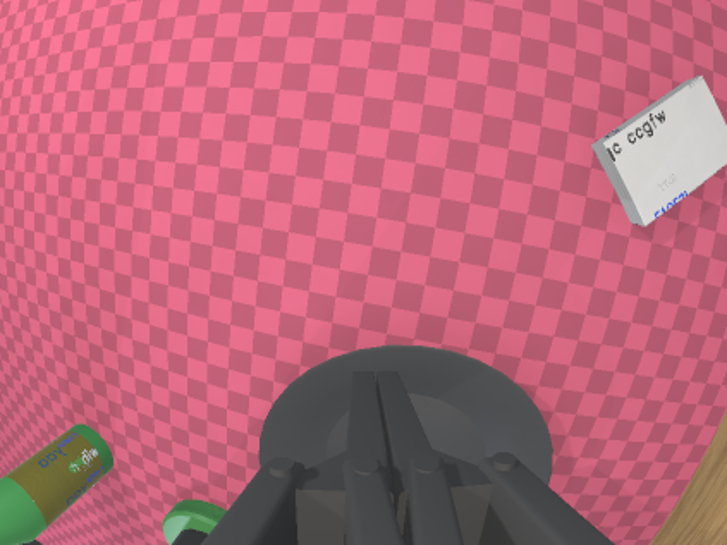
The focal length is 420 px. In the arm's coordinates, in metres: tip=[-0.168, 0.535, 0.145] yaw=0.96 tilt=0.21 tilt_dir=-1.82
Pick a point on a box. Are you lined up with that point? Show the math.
Box: at (665, 150)
Spot straight below the gripper: (401, 299)
Gap right in the image ≈ 0.146 m
Gap up in the image ≈ 0.093 m
Image right, in the arm's axes = (cos(yaw), sin(yaw)) = (cos(0.96), sin(0.96)) = (0.574, 0.819)
Image up, in the arm's axes = (-sin(yaw), cos(yaw)) = (-0.819, 0.574)
Move = gap right · image right + gap up · image up = 0.146 · (0.574, 0.819) + 0.093 · (-0.819, 0.574) = (0.008, 0.173) m
Target = tip + move = (-0.168, 0.535) + (0.008, 0.173) = (-0.160, 0.708) m
Distance to move = √(0.008² + 0.173²) = 0.173 m
Lined up (within 0.02 m)? 0.173 ≥ 0.02, so no
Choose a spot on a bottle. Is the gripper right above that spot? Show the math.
Bottle: at (36, 492)
Spot straight below the gripper: (401, 299)
Gap right in the image ≈ -0.256 m
Gap up in the image ≈ -0.155 m
Image right, in the arm's axes = (cos(yaw), sin(yaw)) = (cos(0.96), sin(0.96)) = (0.574, 0.819)
Image up, in the arm's axes = (-sin(yaw), cos(yaw)) = (-0.819, 0.574)
Move = gap right · image right + gap up · image up = -0.256 · (0.574, 0.819) + (-0.155) · (-0.819, 0.574) = (-0.020, -0.299) m
Target = tip + move = (-0.168, 0.535) + (-0.020, -0.299) = (-0.188, 0.236) m
Distance to move = √((-0.020)² + (-0.299)²) = 0.300 m
Lined up (within 0.02 m)? 0.300 ≥ 0.02, so no
